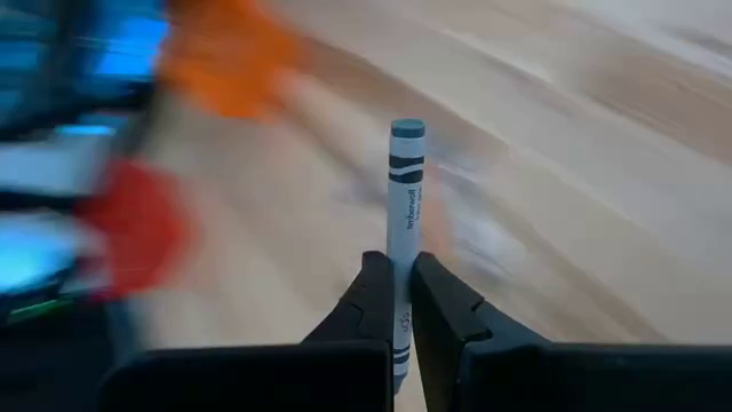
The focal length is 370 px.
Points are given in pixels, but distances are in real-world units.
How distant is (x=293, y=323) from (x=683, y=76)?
313 mm

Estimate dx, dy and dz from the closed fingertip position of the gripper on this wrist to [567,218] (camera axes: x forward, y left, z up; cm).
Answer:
(9.8, -9.9, 1.2)

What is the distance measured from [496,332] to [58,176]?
646 millimetres

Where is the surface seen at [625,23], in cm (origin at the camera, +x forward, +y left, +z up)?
(20.8, -14.3, 10.4)

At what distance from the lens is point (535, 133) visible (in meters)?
0.226

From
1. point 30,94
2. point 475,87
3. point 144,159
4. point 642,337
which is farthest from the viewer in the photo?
point 144,159

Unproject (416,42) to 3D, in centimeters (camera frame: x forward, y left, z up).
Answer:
(29.4, -3.5, 13.1)

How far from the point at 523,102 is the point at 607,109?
1.89 inches

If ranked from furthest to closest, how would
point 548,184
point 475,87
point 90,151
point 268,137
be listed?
1. point 90,151
2. point 268,137
3. point 475,87
4. point 548,184

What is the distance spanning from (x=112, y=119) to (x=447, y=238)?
524mm

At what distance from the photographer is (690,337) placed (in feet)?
0.552

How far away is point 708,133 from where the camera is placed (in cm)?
17.7

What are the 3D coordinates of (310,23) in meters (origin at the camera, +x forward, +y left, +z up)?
(0.381, 0.065, 0.190)

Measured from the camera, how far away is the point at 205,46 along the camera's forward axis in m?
0.430

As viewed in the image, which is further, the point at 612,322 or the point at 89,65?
the point at 89,65

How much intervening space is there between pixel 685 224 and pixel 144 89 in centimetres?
59.7

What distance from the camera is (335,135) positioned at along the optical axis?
330 millimetres

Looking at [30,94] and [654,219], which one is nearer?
[654,219]

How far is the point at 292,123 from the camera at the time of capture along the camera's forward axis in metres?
0.370

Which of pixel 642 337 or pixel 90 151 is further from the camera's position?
pixel 90 151

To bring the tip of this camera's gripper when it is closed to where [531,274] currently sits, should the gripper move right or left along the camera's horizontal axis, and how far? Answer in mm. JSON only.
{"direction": "right", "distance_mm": 81}

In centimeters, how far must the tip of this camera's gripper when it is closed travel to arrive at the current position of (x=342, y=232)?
19.9

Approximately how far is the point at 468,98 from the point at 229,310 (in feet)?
1.001

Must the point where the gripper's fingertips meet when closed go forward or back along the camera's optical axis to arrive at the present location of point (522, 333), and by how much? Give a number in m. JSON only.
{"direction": "back", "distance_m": 0.048}

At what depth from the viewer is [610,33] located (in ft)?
0.693

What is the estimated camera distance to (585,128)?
210 mm

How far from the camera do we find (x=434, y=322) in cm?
7.4
